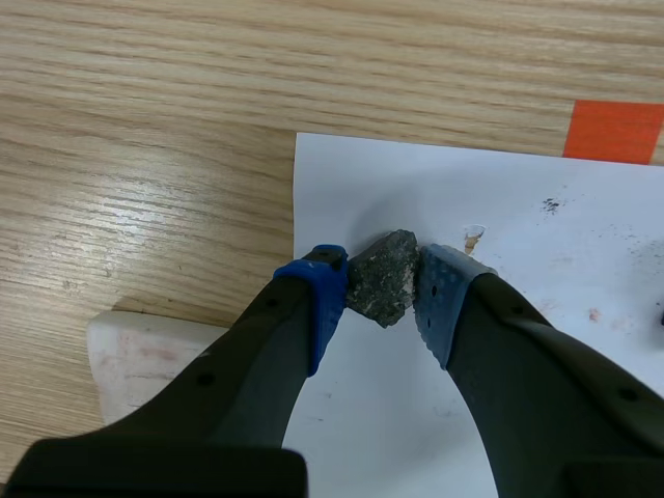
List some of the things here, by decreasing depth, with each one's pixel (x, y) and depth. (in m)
1. white paper sheet: [583, 241]; 0.110 m
2. orange tape: [600, 131]; 0.098 m

